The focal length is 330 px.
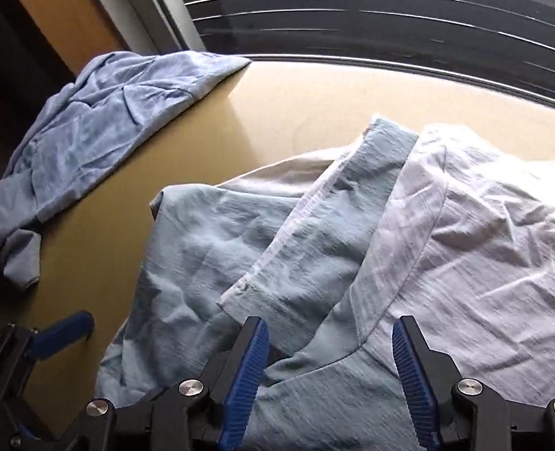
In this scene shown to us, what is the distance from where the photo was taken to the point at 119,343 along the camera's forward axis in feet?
0.580

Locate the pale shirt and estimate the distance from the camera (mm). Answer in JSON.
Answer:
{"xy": [389, 258], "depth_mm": 147}

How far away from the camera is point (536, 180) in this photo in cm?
14.2

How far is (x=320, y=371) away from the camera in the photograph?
12.8 centimetres

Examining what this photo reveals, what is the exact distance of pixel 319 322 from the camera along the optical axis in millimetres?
150

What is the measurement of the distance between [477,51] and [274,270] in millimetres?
540

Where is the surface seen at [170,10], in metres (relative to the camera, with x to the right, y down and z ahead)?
(-0.199, -0.365, 0.463)

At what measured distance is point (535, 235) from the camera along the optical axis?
0.429 feet

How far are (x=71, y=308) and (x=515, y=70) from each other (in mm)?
700

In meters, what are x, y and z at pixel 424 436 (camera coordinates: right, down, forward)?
(0.035, 0.053, 0.065)

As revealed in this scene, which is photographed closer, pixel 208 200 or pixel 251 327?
pixel 251 327

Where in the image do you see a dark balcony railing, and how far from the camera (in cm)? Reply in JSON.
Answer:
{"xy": [416, 15], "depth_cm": 43.5}

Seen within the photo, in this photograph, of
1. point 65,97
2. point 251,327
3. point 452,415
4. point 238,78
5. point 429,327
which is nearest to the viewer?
point 452,415

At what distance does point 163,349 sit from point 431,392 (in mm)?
146

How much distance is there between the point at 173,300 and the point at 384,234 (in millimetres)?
120

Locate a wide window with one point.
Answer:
[389, 5]

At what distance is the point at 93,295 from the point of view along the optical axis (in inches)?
8.86

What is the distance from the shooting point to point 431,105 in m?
0.211

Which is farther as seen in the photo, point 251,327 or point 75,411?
point 75,411

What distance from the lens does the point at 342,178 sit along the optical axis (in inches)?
7.08
